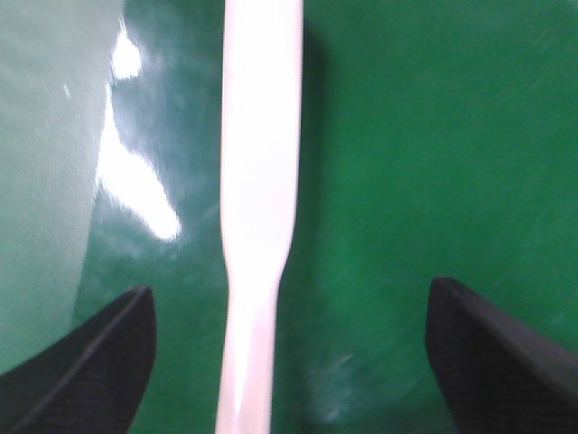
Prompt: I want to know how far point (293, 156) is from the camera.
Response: 9.2 inches.

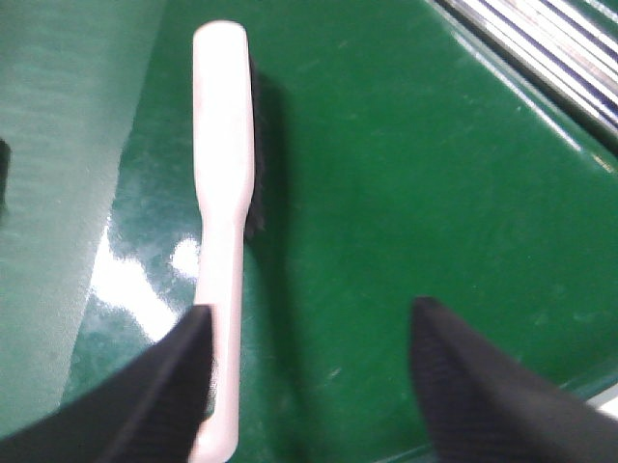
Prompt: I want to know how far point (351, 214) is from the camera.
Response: 13.2 inches.

